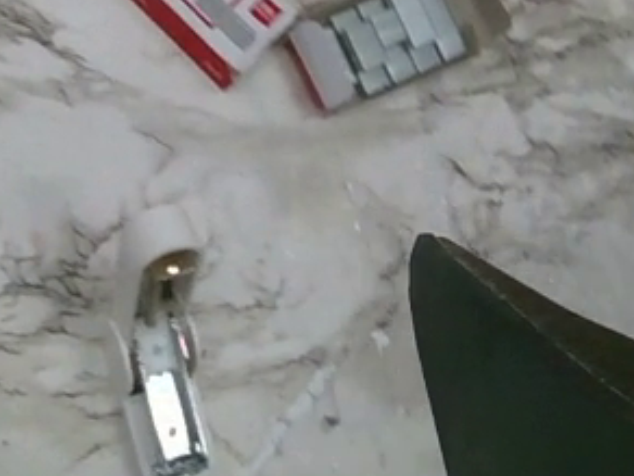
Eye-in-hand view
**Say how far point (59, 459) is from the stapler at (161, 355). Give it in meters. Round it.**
0.05 meters

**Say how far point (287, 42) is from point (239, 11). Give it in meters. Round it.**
0.03 meters

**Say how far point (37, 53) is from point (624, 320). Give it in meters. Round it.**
0.27 meters

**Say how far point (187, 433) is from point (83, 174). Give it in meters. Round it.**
0.10 meters

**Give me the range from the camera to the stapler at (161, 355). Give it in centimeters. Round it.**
32 centimeters

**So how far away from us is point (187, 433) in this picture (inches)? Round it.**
13 inches

